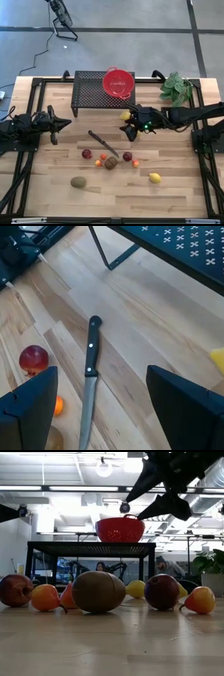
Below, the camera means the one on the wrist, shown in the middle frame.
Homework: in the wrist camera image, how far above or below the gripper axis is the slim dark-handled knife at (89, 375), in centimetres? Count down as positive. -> 10.3
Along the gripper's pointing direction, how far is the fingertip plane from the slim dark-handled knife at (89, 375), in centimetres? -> 17.0
